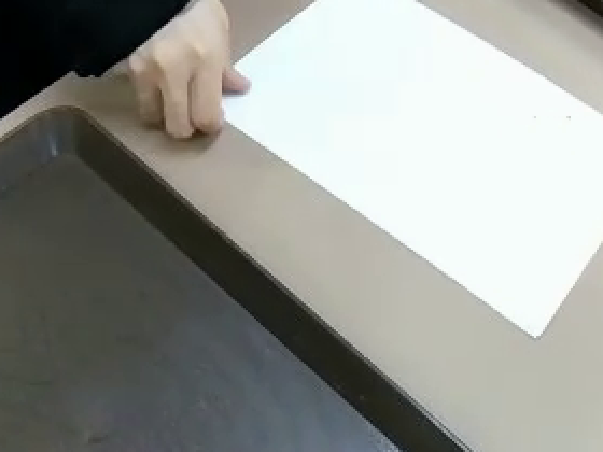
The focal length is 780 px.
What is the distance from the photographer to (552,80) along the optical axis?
622 millimetres

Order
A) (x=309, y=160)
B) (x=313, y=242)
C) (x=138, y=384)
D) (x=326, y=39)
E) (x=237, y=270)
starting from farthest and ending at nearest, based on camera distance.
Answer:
(x=326, y=39) → (x=309, y=160) → (x=313, y=242) → (x=237, y=270) → (x=138, y=384)

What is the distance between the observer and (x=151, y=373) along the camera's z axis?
45.1 centimetres

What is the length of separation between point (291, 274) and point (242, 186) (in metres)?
0.076

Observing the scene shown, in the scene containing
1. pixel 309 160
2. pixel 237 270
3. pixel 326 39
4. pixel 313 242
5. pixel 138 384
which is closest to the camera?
pixel 138 384

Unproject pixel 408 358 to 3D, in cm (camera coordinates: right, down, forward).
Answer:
(6.7, 8.2, 47.7)

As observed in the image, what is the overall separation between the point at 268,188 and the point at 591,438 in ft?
0.893

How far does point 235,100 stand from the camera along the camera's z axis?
578 millimetres

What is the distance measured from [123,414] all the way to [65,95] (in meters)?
0.259

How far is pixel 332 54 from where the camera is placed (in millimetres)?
612

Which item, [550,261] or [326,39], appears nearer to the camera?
[550,261]

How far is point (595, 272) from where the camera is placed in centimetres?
52.3

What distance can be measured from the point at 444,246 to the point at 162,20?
242 millimetres

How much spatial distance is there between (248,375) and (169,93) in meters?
0.197

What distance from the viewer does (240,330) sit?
1.543 ft

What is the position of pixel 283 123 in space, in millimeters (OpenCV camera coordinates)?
(-13, -75, 568)

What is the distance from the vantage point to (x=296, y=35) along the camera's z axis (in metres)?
0.620

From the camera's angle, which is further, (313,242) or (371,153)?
(371,153)

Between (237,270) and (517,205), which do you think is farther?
(517,205)

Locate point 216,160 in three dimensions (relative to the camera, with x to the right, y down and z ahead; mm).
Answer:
(-60, -47, 546)

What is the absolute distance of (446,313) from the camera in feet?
1.626

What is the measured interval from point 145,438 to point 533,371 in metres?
0.246

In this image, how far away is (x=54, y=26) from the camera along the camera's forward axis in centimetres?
49.2
